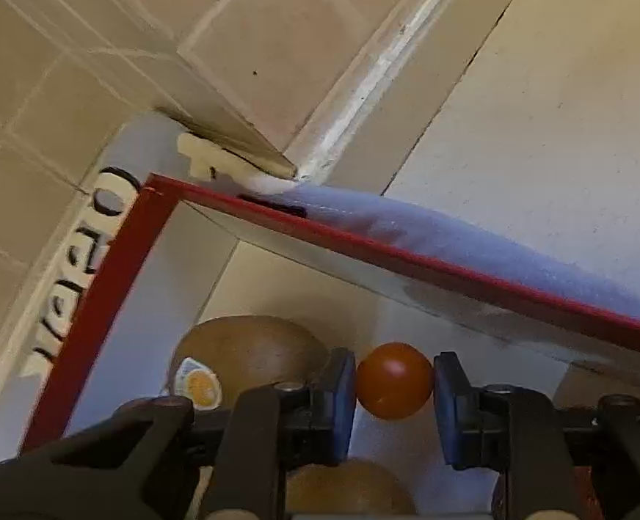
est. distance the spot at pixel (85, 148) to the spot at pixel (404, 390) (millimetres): 332
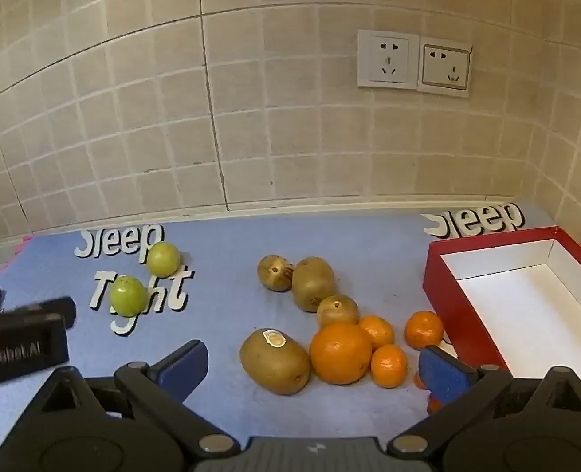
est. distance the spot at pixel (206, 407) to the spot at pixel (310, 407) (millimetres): 95
